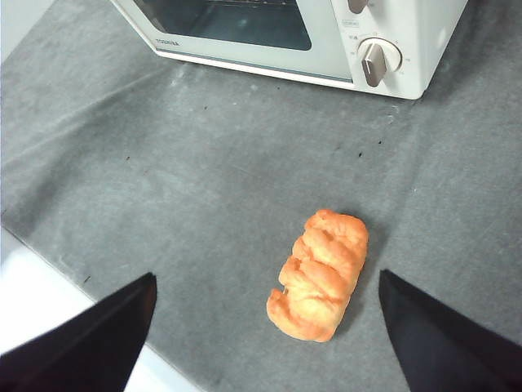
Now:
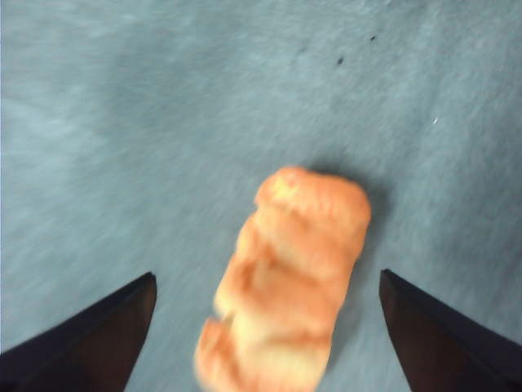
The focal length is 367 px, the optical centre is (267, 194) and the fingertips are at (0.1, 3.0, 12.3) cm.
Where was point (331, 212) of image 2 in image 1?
[345, 232]
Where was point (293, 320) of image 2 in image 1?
[321, 288]
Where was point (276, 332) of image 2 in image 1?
[311, 293]
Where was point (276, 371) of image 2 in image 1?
[309, 312]
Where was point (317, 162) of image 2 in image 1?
[343, 211]
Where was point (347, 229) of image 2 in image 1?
[353, 241]
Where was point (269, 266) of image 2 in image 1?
[309, 260]
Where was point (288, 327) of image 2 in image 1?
[318, 291]
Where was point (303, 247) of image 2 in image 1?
[328, 249]
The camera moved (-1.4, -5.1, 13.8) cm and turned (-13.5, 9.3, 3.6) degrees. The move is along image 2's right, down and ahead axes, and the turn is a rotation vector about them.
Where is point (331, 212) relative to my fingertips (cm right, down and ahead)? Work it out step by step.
In image 1: (345, 232)
Lens distortion: small
With the camera's turn undone = (345, 232) rotated by (13.5, -9.3, -3.6) degrees = (284, 142)
Shift in y = 142 − 212 = -70 px
Pixels from centre = 142 − 194 = -52 px
Depth = (focal length × move down − pixels from centre × move ahead) / shift = (367 × (-5.1) − (-52) × 13.8) / (-70) = (-1871.7 − (-717.6)) / (-70) = -1154.1 / (-70) = 16.5 cm
Right of the camera = (x − centre x) × depth / focal length = (331 − 267) × 16.5 / 367 = 2.9 cm
Down from the camera = (y − centre y) × depth / focal length = (212 − 194) × 16.5 / 367 = 0.8 cm
Offset = (right, down, depth) − fingertips = (2.9, 0.8, 16.5) − (0.1, 3.0, 12.3) = (2.8, -2.2, 4.2) cm
Would the fingertips close on that exact spot? no
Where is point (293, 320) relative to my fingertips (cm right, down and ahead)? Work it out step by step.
In image 1: (321, 288)
Lens distortion: small
With the camera's turn undone = (321, 288) rotated by (13.5, -9.3, -3.6) degrees = (263, 197)
Shift in y = 197 − 320 = -123 px
Pixels from centre = 197 − 194 = 3 px
Depth = (focal length × move down − pixels from centre × move ahead) / shift = (367 × (-5.1) − 3 × 13.8) / (-123) = (-1871.7 − 41.4) / (-123) = -1913.1 / (-123) = 15.6 cm
Right of the camera = (x − centre x) × depth / focal length = (293 − 267) × 15.6 / 367 = 1.1 cm
Down from the camera = (y − centre y) × depth / focal length = (320 − 194) × 15.6 / 367 = 5.4 cm
Offset = (right, down, depth) − fingertips = (1.1, 5.4, 15.6) − (0.1, 3.0, 12.3) = (1.0, 2.4, 3.3) cm
Would the fingertips close on that exact spot? no
